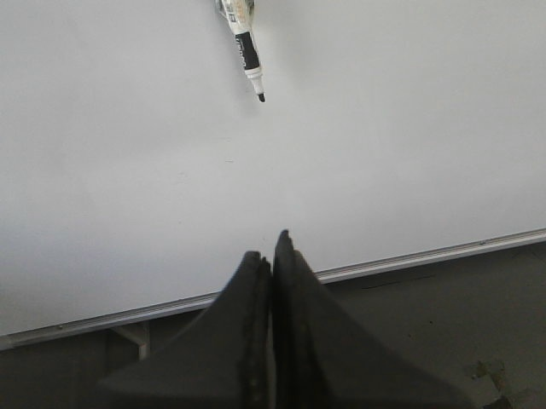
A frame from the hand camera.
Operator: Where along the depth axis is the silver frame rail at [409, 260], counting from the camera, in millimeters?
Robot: 480 mm
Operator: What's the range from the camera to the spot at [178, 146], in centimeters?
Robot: 38.7 cm
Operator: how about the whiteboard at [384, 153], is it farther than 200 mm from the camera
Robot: Yep
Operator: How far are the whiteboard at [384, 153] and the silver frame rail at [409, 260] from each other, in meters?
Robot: 0.142 m
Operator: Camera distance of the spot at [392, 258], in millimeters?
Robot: 478 mm
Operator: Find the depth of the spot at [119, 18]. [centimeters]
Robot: 33.2 cm
